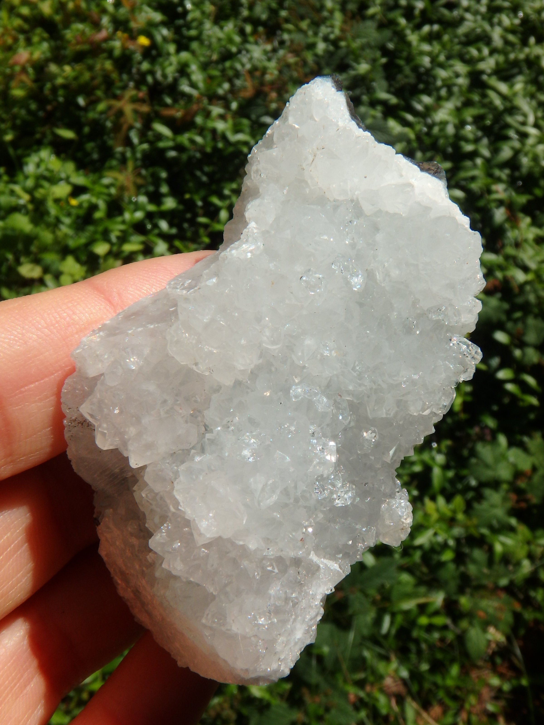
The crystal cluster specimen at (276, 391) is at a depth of 116 mm.
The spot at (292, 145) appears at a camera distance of 123 mm.
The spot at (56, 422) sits 135 mm from the camera.
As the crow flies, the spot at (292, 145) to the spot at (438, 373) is 38 mm.
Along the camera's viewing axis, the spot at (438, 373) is 118 mm out.
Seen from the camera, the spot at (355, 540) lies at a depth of 120 mm.
